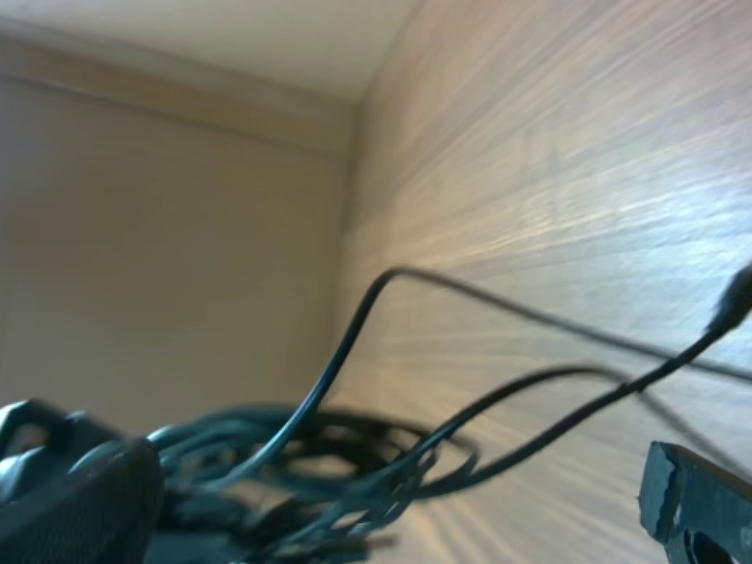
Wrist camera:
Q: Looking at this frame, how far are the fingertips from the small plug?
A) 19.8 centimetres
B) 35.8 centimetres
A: A) 19.8 centimetres
